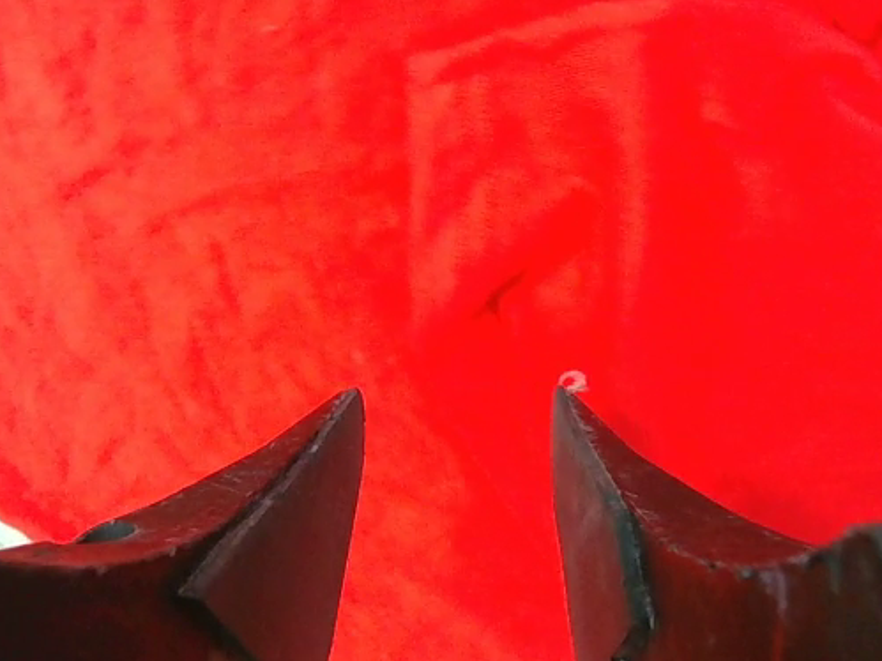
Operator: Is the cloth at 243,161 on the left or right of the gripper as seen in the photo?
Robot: left
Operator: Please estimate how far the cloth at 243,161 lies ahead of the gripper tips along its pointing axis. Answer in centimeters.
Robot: around 8.8 centimeters
